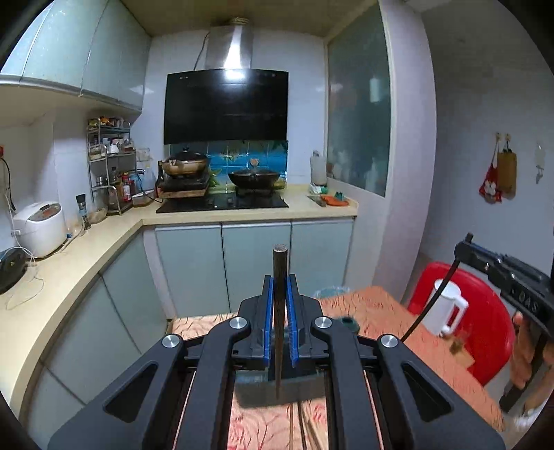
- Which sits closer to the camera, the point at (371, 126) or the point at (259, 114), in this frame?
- The point at (371, 126), by the look of it.
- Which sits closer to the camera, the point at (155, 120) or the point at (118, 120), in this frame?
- The point at (118, 120), by the look of it.
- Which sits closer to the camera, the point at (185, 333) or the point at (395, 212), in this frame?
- The point at (185, 333), by the look of it.
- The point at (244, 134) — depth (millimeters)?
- Its depth is about 1316 mm.
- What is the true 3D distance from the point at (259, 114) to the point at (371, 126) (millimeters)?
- 728 mm or so.
